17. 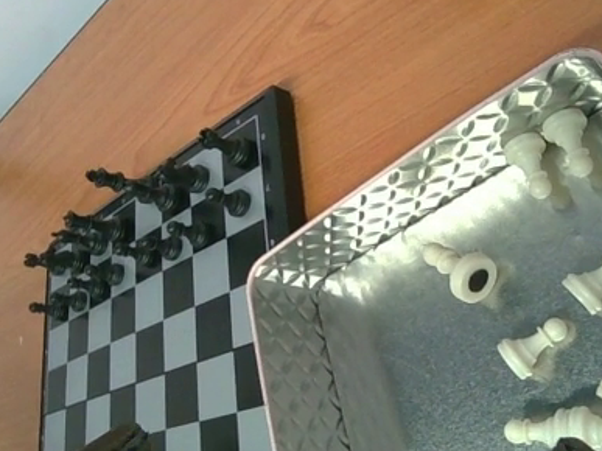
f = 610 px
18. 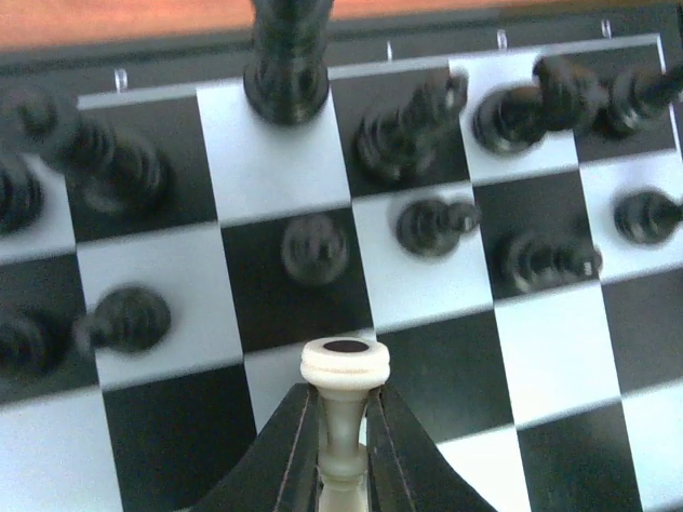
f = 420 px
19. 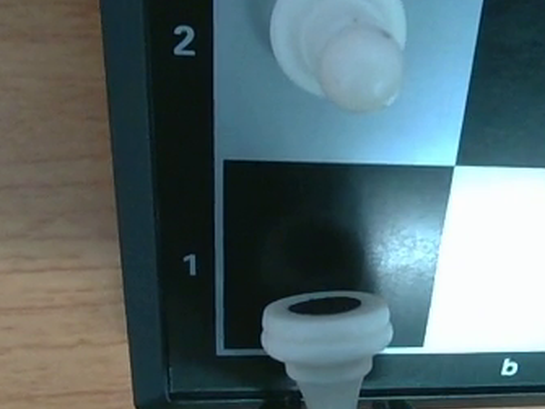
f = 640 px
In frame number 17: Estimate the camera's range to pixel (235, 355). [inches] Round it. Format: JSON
{"answer_in": 13}
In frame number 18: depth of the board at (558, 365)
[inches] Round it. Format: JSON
{"answer_in": 4}
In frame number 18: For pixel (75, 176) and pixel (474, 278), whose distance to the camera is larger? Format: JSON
{"answer": "pixel (474, 278)"}
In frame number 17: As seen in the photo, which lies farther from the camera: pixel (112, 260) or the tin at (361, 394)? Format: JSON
{"answer": "pixel (112, 260)"}
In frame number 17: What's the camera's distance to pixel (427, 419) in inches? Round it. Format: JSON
{"answer_in": 10}
